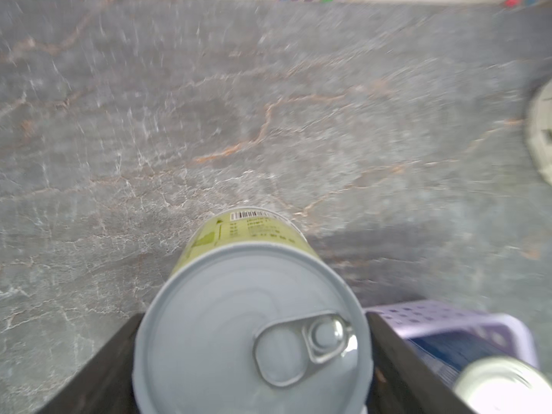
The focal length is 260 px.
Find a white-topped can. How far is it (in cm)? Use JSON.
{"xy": [252, 338], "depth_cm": 7.9}
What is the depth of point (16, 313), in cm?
25.9
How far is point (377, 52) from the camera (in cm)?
32.3
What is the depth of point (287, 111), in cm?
30.5
